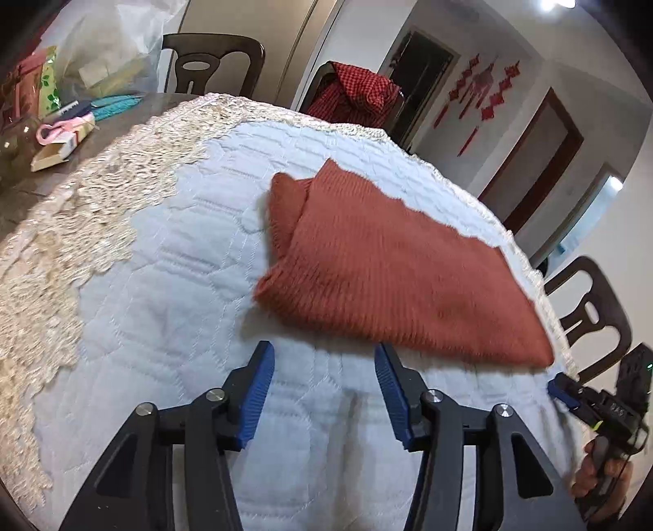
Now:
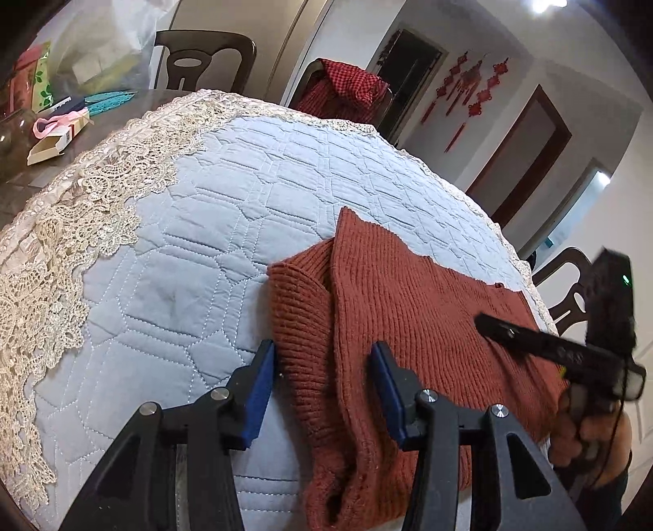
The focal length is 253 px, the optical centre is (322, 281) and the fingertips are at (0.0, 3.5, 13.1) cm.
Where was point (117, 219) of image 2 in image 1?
[114, 232]
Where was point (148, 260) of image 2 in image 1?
[142, 276]
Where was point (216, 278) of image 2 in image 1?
[209, 296]
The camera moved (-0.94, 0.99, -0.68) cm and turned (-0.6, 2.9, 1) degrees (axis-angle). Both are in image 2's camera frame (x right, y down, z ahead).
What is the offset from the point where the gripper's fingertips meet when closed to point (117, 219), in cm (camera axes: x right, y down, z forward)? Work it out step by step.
Same point in image 1: (114, 232)
Lens distortion: too large to triangulate
Depth ≈ 12.7 cm
Right of the camera ≈ -14.1 cm
Down from the camera ≈ -4.3 cm
From the fingertips = (right, down, depth) − fingertips = (-14.1, -4.3, 12.7) − (0.0, 3.5, 13.1) = (-14.1, -7.8, -0.4) cm
Between the fingers? no
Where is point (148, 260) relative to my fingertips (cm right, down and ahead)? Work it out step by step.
Same point in image 1: (142, 276)
Lens distortion: too large to triangulate
Depth ≈ 12.0 cm
Right of the camera ≈ -10.0 cm
Down from the camera ≈ -1.2 cm
From the fingertips = (right, down, depth) − fingertips = (-10.0, -1.2, 12.0) − (0.0, 3.5, 13.1) = (-10.0, -4.7, -1.1) cm
Between the fingers? no
